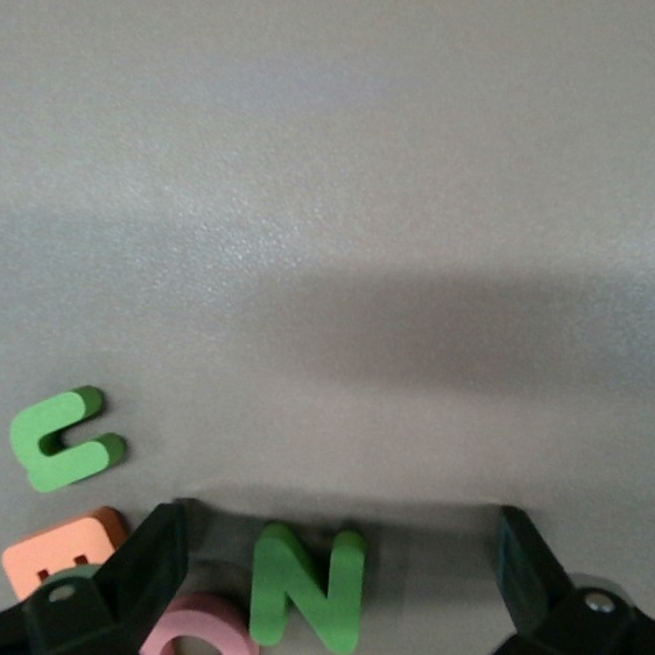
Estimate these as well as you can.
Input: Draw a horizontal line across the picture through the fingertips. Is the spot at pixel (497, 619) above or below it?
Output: In the picture, the spot at pixel (497, 619) is below the fingertips.
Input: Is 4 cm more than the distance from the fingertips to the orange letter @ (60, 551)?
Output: No.
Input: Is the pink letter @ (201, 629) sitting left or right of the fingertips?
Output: For the pink letter @ (201, 629), it's left.
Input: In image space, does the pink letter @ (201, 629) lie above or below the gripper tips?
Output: The pink letter @ (201, 629) appears below the gripper tips in the image.
